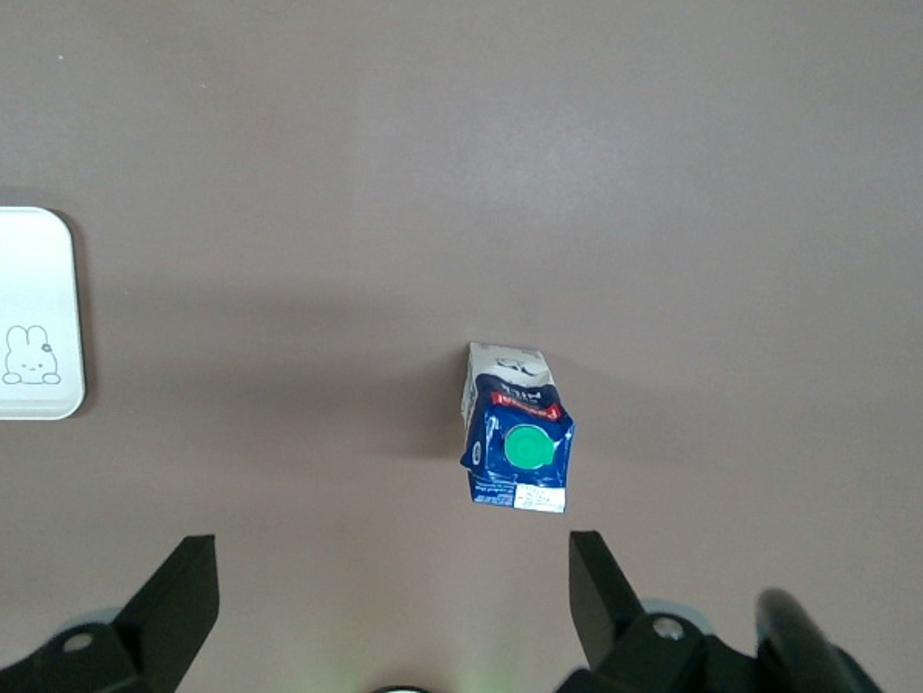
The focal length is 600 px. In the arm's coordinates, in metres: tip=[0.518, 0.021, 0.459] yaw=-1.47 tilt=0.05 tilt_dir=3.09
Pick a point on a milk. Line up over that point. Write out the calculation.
Milk: pixel (516, 445)
Spot straight below the gripper: (421, 309)
Error right in the image ≈ 0.071 m
Error up in the image ≈ -0.072 m
Image right, in the arm's axes = (cos(yaw), sin(yaw)) = (cos(-1.47), sin(-1.47)) = (0.101, -0.995)
Image up, in the arm's axes = (-sin(yaw), cos(yaw)) = (0.995, 0.101)
Move = error right × image right + error up × image up = 0.071 × (0.101, -0.995) + (-0.072) × (0.995, 0.101) = (-0.064, -0.078) m
Target = tip + move = (0.518, 0.021) + (-0.064, -0.078) = (0.454, -0.057) m
Distance to move = √((-0.064)² + (-0.078)²) = 0.101 m
Lined up already (within 0.02 m)? 0.101 ≥ 0.02, so no
